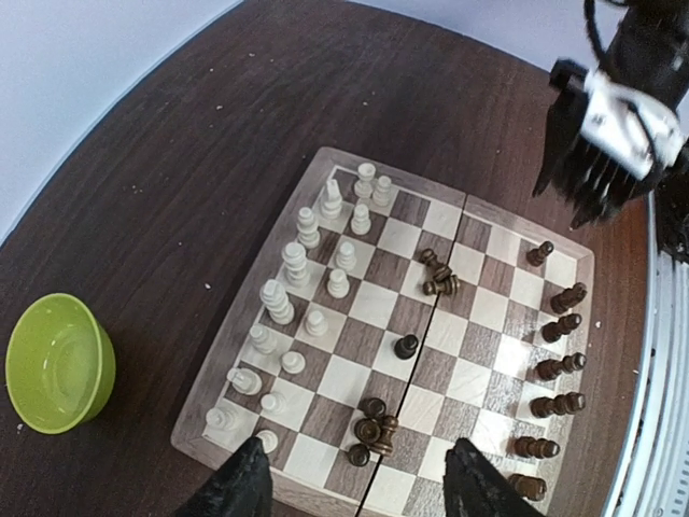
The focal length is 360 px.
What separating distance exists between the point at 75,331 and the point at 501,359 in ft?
1.177

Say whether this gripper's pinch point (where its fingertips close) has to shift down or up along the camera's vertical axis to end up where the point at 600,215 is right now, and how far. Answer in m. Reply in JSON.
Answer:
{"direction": "up", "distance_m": 0.076}

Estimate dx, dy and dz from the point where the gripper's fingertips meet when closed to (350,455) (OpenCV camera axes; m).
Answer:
(-0.004, 0.071, 0.128)

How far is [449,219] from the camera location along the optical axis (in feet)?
0.996

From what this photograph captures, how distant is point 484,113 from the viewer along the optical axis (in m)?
0.400

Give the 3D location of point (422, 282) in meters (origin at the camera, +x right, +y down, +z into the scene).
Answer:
(0.053, 0.011, 0.279)

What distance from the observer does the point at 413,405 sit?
0.242m

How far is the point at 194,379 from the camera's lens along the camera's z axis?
263mm

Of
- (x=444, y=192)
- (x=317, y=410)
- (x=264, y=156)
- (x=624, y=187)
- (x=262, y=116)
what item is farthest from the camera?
(x=262, y=116)

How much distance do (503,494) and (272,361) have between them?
0.210m

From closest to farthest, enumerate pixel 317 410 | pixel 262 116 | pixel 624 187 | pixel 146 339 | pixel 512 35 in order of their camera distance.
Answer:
pixel 624 187 → pixel 317 410 → pixel 146 339 → pixel 262 116 → pixel 512 35

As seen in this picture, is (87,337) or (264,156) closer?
(87,337)

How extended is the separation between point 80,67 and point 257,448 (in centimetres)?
51.1

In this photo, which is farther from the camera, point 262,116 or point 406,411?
point 262,116

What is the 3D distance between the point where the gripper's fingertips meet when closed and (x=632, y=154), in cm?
15.2

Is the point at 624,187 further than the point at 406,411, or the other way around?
the point at 406,411

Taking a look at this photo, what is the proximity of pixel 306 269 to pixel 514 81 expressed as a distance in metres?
0.412

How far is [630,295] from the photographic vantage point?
31.4cm

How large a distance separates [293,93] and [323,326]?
29.3 centimetres

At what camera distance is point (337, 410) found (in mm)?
238

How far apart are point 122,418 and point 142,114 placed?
354 mm

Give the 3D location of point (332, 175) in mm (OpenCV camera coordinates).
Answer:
(-20, -84, 316)

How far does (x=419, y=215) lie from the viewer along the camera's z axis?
0.993 feet

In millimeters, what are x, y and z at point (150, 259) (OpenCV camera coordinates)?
(-190, -9, 302)

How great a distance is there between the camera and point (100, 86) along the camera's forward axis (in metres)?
0.373

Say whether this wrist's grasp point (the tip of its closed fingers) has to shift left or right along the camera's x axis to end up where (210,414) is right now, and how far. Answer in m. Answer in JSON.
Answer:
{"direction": "left", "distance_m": 0.092}

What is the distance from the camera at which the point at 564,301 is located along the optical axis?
260 mm
